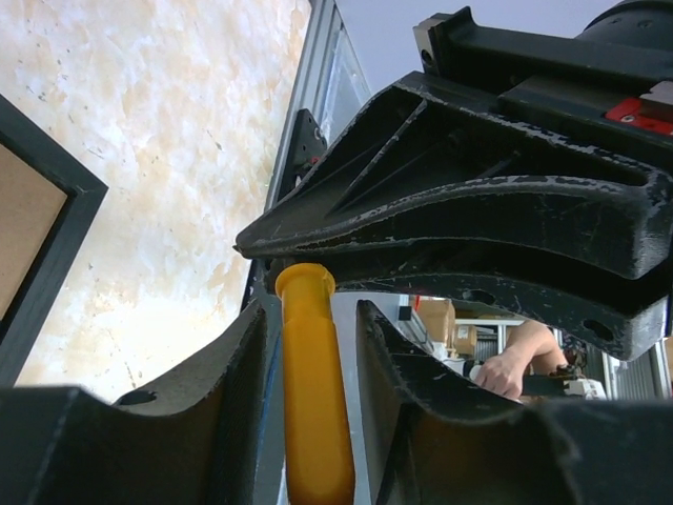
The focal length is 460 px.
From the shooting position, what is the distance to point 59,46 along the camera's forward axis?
236 mm

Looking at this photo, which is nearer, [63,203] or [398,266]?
[398,266]

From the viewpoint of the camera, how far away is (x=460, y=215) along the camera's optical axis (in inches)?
4.76

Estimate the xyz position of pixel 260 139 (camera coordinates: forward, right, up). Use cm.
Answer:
(43.6, -7.4, 10.9)

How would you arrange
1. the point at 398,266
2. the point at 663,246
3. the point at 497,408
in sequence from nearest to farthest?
1. the point at 497,408
2. the point at 663,246
3. the point at 398,266

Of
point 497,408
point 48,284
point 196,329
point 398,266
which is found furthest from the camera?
point 196,329

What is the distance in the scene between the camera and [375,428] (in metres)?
0.11

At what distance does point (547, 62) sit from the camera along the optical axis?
118 millimetres

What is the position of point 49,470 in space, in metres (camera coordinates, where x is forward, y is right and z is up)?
(0.033, -0.021, -0.016)

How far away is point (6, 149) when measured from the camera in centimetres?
19.9

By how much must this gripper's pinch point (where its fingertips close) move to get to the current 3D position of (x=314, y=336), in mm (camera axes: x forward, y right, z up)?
(-29, 2, -3)

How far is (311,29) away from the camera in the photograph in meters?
0.56

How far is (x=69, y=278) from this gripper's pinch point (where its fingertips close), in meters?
0.16

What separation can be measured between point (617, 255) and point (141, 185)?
271 mm

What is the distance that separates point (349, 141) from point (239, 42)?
0.30 m

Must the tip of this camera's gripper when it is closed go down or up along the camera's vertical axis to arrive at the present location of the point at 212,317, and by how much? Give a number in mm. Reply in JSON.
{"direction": "down", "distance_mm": 32}

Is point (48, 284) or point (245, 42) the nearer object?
point (48, 284)

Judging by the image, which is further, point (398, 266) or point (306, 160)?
point (306, 160)

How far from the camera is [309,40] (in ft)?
1.81

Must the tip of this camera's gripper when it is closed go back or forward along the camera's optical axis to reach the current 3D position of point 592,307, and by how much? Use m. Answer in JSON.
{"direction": "back", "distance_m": 0.032}

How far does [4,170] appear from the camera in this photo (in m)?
0.20

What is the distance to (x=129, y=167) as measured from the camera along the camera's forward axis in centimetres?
28.1

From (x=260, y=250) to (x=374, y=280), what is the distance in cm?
4.1

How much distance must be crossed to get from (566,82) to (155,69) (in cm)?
27.5

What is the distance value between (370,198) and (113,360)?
0.20 meters

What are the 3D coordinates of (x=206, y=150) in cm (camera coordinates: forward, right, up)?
(35.6, -10.4, 8.1)

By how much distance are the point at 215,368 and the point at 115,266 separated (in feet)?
0.69
